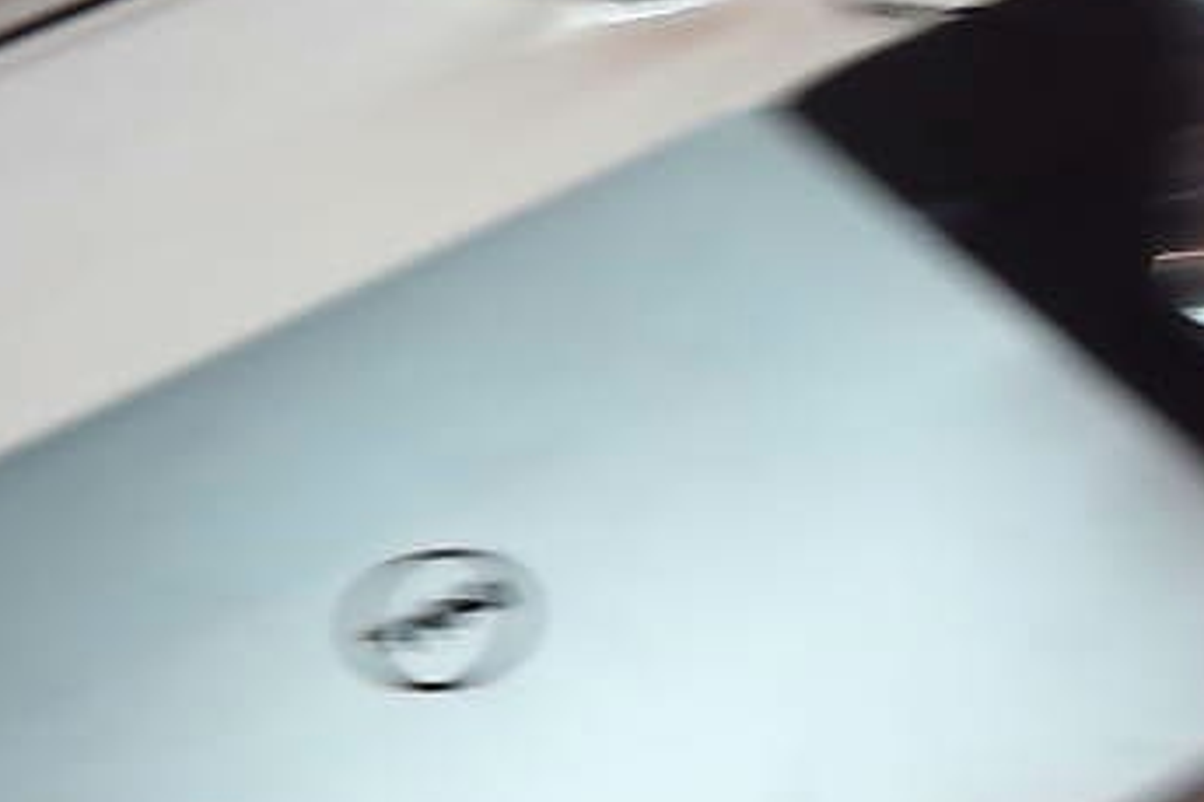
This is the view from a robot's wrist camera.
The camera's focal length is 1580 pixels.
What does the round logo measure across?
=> The span of the round logo from edge to edge is 4.8 centimetres.
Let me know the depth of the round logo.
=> The z-distance from the camera to the round logo is 36.3 centimetres.
